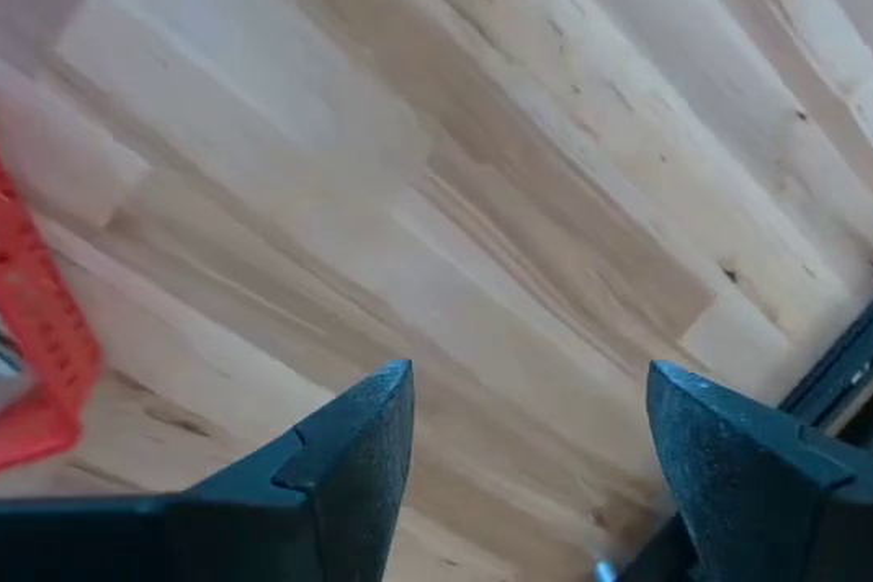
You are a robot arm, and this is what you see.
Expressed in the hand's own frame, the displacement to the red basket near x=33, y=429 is 184 millimetres to the left, 65 millimetres down and 74 millimetres forward.
